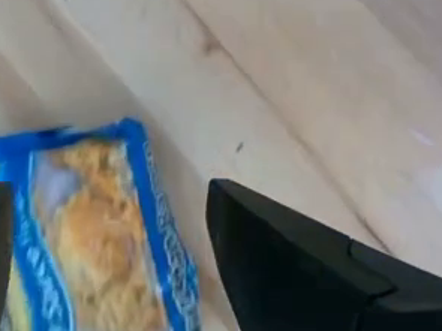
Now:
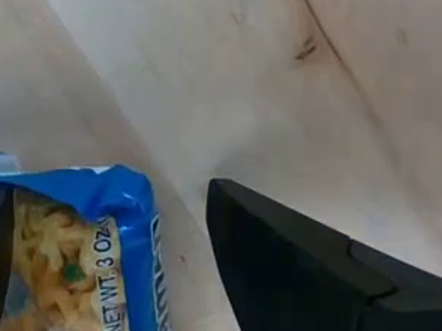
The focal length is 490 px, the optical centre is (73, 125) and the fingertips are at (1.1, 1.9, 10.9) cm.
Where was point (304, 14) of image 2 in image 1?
[203, 30]
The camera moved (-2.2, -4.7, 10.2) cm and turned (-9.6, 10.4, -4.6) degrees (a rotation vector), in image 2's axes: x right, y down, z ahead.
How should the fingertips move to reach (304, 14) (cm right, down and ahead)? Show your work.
In image 1: (203, 30)
Lens distortion: small
Without the rotation = (203, 30) rotated by (9.6, -10.4, 4.6) degrees = (125, -47)
Parallax in x = 125 − 304 = -179 px
Pixels from centre = 125 − 73 = 52 px
Depth = (focal length × move right − pixels from centre × move ahead) / parallax = (490 × (-2.2) − 52 × 10.2) / (-179) = (-1078 − 530.4) / (-179) = -1608.4 / (-179) = 9.0 cm
Right of the camera = (x − centre x) × depth / focal length = (304 − 73) × 9.0 / 490 = 4.2 cm
Down from the camera = (y − centre y) × depth / focal length = (14 − 125) × 9.0 / 490 = -2.0 cm
Offset = (right, down, depth) − fingertips = (4.2, -2.0, 9.0) − (1.1, 1.9, 10.9) = (3.1, -3.9, -1.9) cm
Would the fingertips close on that exact spot? no
